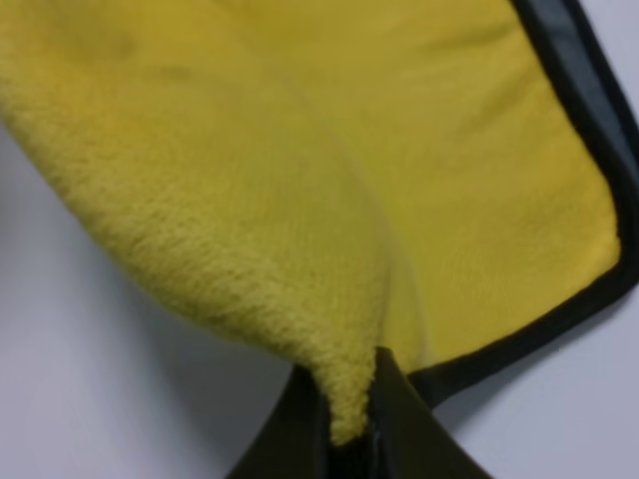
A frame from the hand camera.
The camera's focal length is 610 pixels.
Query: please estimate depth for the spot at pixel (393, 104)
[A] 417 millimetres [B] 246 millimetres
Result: B
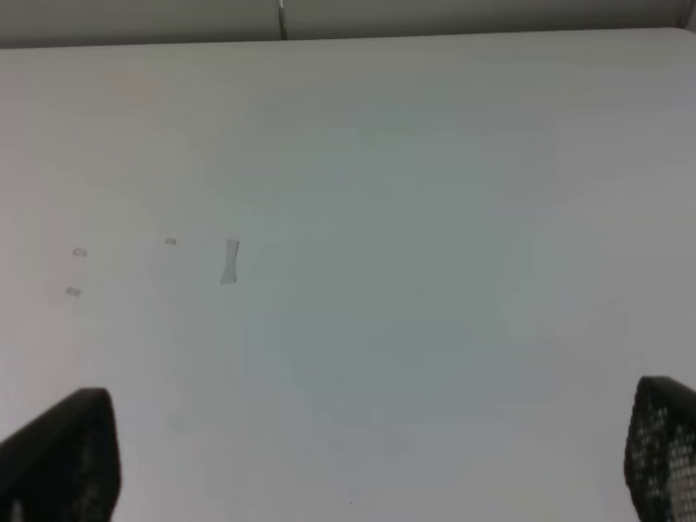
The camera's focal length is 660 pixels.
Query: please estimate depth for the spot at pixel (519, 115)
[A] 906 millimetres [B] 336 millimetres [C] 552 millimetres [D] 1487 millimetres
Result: C
